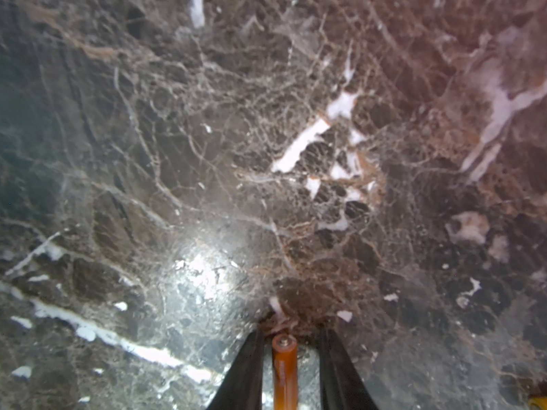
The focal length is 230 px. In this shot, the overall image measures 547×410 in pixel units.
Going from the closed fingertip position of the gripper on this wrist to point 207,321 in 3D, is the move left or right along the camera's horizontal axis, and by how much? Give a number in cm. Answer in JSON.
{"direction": "left", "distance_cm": 3.4}

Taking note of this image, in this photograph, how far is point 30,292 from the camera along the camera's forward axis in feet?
0.344

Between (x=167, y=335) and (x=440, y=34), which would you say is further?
(x=167, y=335)

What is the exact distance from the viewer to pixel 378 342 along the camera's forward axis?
0.093 meters

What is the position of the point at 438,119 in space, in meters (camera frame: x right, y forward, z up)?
(0.061, 0.082, 0.030)

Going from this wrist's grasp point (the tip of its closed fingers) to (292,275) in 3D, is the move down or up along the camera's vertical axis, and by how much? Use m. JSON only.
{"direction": "up", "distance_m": 0.026}

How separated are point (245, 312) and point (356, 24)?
0.111 metres

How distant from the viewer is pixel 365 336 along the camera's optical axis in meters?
0.093

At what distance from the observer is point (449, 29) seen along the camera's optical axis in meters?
0.078

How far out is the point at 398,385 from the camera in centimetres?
9.4

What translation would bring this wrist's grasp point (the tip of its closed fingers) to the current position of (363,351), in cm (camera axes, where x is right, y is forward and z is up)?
(3.3, 0.2, -0.5)

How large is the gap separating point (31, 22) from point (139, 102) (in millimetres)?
45

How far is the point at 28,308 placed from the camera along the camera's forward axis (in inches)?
4.16

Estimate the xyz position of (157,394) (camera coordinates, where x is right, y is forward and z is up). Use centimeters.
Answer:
(-5.2, 10.5, -8.0)

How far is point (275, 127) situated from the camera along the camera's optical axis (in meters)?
0.088

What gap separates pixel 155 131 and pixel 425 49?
4.06 inches

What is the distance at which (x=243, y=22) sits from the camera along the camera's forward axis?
0.085 m

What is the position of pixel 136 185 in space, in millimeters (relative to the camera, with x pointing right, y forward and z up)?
(-54, 95, 7)

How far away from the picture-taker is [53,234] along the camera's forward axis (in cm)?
10.1

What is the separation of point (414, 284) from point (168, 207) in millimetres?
104

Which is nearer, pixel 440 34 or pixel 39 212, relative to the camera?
pixel 440 34

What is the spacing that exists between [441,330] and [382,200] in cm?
5.8

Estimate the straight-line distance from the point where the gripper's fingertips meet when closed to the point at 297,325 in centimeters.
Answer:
0.8
